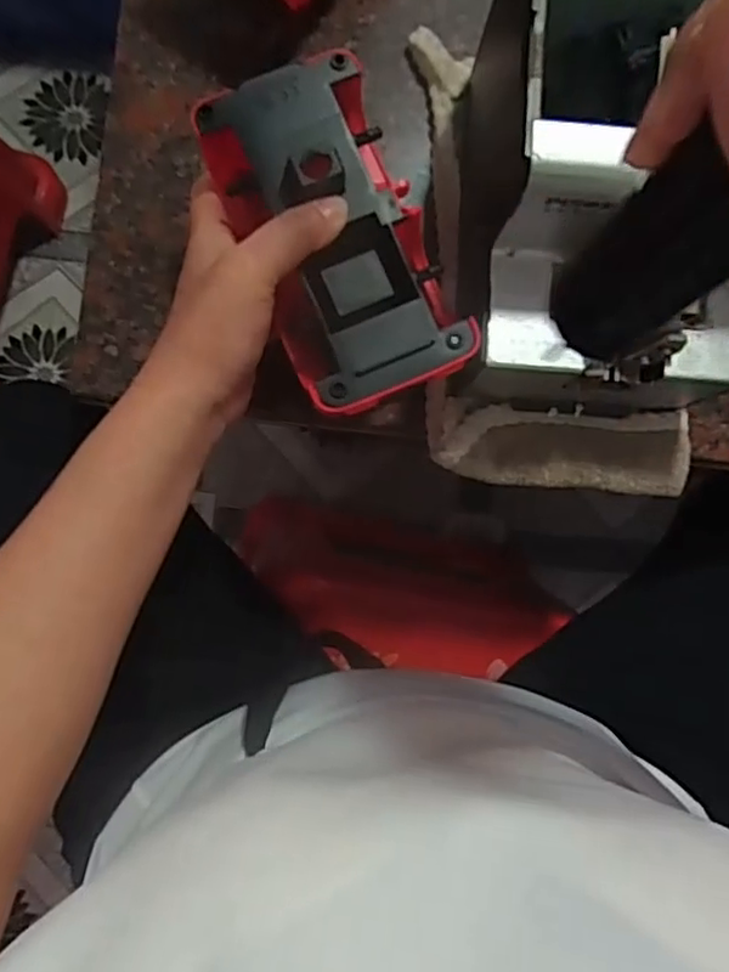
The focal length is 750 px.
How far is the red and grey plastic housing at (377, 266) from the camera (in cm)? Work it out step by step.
Edges: (261, 74), (405, 389)
True size ≈ 15.6 cm
Size in the image = √((405 - 261)² + (389 - 74)²) = 346 px
Depth = focal length × true size / size in the image = 750 × 15.6 / 346 = 33.8 cm
